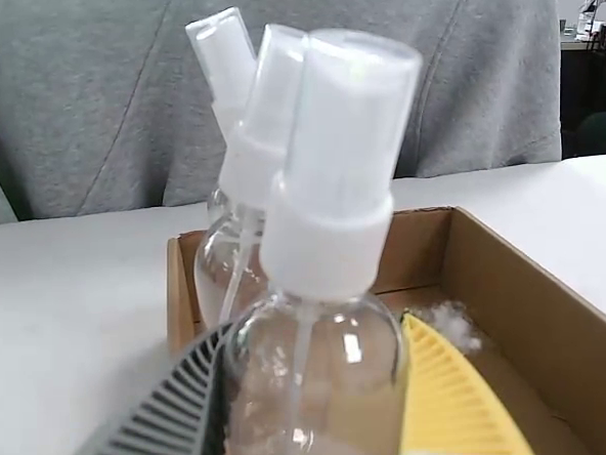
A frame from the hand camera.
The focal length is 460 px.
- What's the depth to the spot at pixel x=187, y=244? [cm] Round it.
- The spot at pixel x=187, y=244 sits about 21cm away.
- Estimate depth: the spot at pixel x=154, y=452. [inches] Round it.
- The spot at pixel x=154, y=452 sits about 3in away.
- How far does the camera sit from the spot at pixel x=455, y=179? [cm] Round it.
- It's about 40cm away.
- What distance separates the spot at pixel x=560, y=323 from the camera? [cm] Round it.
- 18cm or so.
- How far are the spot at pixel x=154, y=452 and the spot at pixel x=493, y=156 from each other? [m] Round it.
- I get 0.41m.
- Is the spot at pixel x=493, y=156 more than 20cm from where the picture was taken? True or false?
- True
